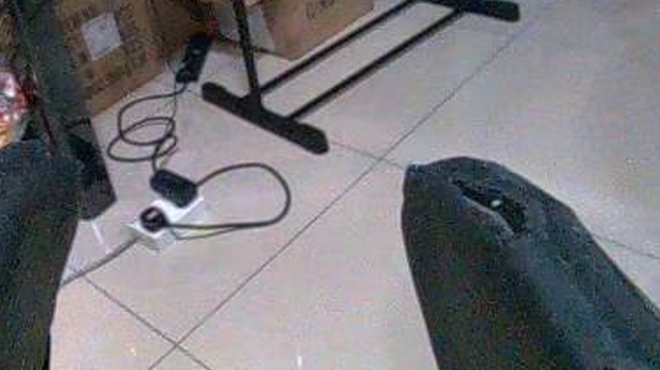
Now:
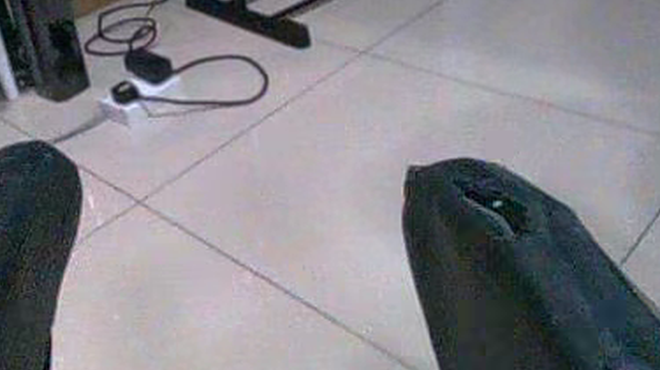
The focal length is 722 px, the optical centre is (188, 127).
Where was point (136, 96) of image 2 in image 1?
[164, 222]
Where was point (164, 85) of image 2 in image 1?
[190, 207]
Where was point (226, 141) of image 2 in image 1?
[255, 269]
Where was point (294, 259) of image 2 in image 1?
out of view
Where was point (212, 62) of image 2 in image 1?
[234, 171]
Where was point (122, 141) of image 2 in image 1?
[153, 271]
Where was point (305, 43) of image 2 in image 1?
[323, 148]
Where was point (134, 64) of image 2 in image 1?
[159, 185]
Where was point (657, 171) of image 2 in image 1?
out of view
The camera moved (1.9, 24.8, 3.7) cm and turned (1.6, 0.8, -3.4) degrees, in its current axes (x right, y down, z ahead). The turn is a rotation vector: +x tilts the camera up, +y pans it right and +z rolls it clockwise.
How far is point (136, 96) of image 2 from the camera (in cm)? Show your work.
Match in image 1: (164, 222)
Lens distortion: small
With the camera's turn undone = (164, 222) rotated by (-1.6, -0.8, 3.4) degrees = (148, 241)
Disparity in y = 241 − 96 = 145 px
Pixels from centre = 241 − 127 = 114 px
Depth = (focal length × move down − pixels from centre × move ahead) ÷ disparity = (722 × 24.8 − 114 × 3.7) ÷ 145 = (17905.6 − 421.8) ÷ 145 = 17483.8 ÷ 145 = 120.6 cm
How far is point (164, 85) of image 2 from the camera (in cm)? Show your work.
Match in image 1: (190, 207)
Lens distortion: small
With the camera's turn undone = (190, 207) rotated by (-1.6, -0.8, 3.4) degrees = (175, 227)
Disparity in y = 227 − 85 = 142 px
Pixels from centre = 227 − 127 = 100 px
Depth = (focal length × move down − pixels from centre × move ahead) ÷ disparity = (722 × 24.8 − 100 × 3.7) ÷ 142 = (17905.6 − 370) ÷ 142 = 17535.6 ÷ 142 = 123.5 cm
